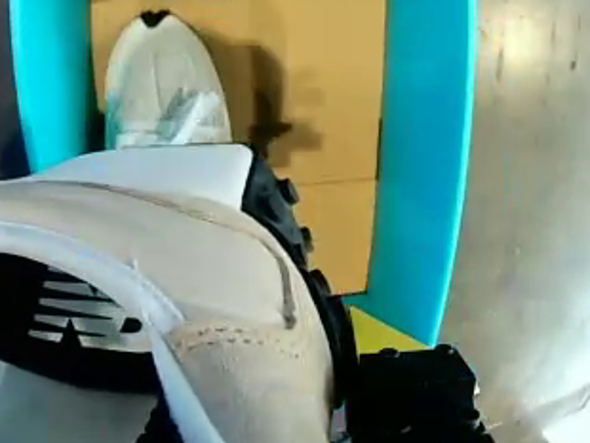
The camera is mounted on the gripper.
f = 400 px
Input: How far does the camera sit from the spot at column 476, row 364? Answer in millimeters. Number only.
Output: 1893
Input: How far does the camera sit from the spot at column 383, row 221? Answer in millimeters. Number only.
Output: 409
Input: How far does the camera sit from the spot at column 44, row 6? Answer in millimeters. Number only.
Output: 206
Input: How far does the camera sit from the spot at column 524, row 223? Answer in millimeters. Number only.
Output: 1513
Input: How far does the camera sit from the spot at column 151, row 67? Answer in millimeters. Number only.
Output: 271
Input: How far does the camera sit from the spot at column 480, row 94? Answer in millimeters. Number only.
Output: 1206
